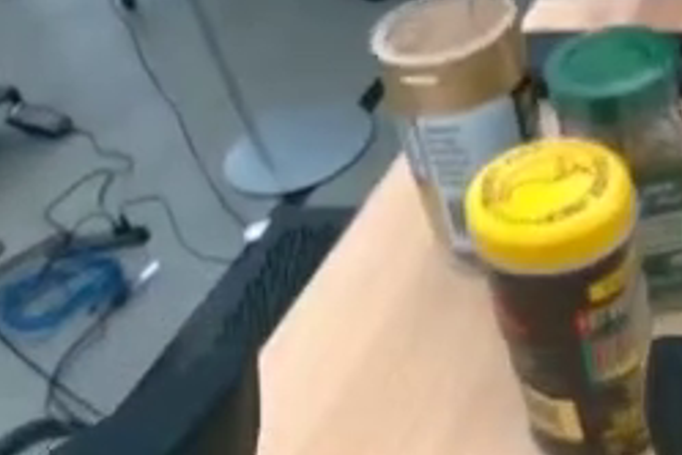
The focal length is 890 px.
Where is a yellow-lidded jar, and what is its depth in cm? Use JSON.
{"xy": [551, 204], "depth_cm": 24.8}
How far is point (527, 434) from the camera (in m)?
0.325
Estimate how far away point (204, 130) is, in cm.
254.1
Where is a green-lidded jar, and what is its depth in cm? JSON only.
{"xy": [612, 67], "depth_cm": 29.8}
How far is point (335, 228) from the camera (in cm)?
103.9
